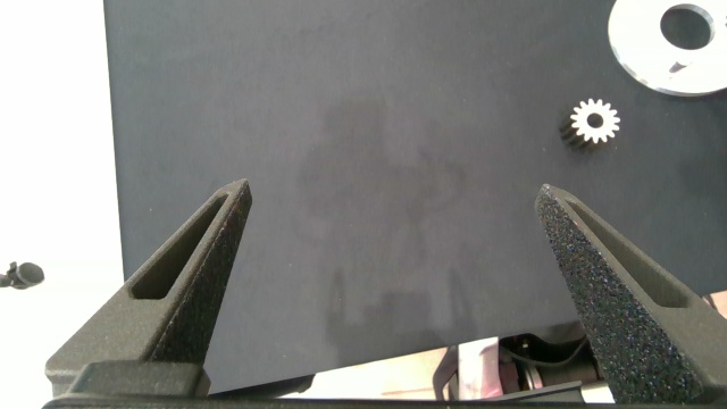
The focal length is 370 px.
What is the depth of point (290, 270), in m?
0.358
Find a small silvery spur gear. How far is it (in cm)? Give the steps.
Location: (592, 125)
Endpoints: (579, 146), (606, 104)
Apparent size = √((606 - 579)² + (146 - 104)²) = 50 px
Physical size ≈ 4.4 cm
Depth = focal length · physical size / apparent size = 370 · 4.4 / 50 = 32.6 cm
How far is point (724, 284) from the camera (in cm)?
32.4
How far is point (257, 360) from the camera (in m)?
0.346
